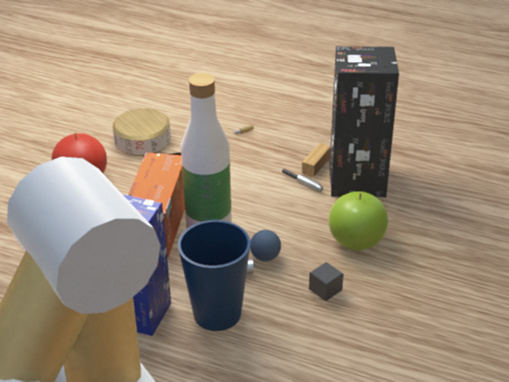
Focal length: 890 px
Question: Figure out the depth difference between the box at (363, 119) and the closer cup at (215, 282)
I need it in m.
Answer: Around 0.179m

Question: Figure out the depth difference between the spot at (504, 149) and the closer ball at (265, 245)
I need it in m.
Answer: Around 0.218m

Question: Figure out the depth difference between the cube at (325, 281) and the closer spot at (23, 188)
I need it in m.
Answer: Around 0.412m

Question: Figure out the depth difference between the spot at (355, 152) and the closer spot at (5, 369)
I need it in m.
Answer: Around 0.548m

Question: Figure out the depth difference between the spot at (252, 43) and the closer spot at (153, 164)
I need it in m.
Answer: Around 0.414m

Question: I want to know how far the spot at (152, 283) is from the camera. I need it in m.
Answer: Around 0.999m

